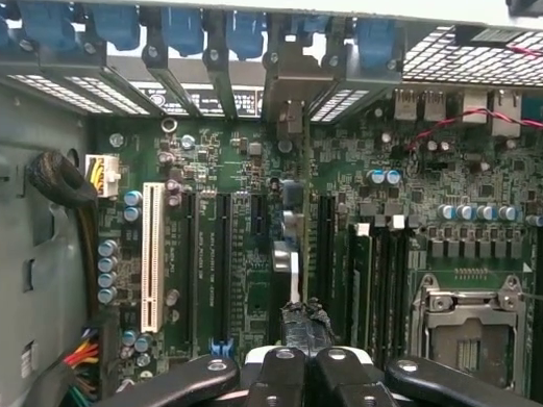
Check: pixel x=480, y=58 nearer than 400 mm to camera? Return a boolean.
true

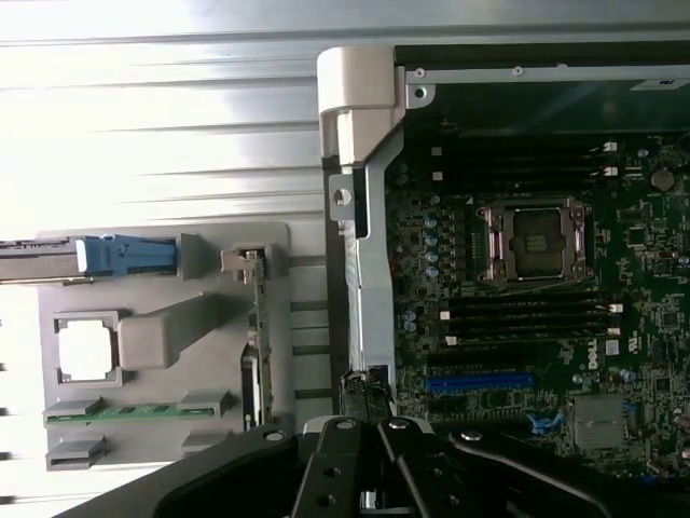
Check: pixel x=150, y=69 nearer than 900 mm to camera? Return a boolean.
true

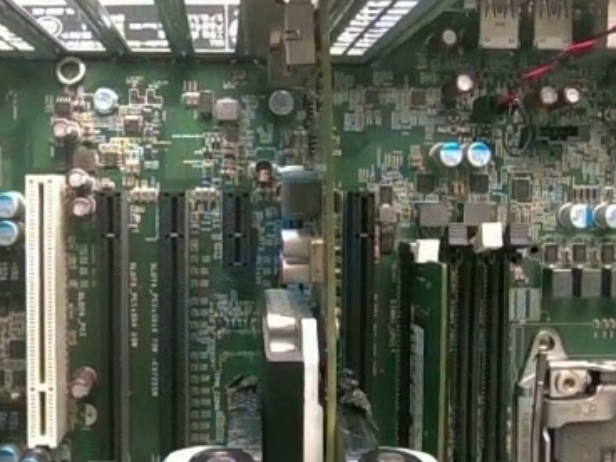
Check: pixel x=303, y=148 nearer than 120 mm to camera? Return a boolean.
false

